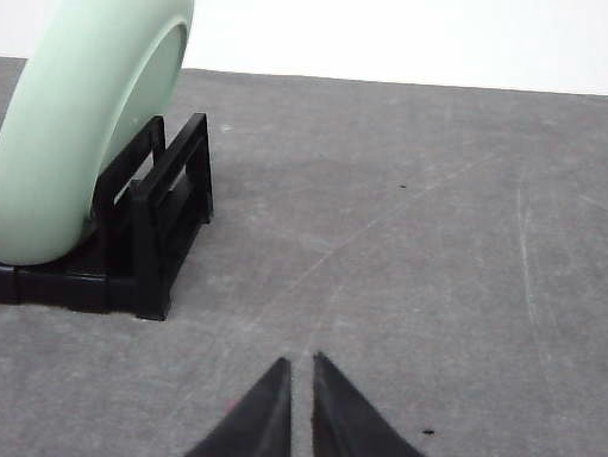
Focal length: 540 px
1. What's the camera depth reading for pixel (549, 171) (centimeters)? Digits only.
48.3
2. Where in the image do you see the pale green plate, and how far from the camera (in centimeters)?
(91, 105), 22.2 cm
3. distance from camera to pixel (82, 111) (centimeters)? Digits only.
22.0
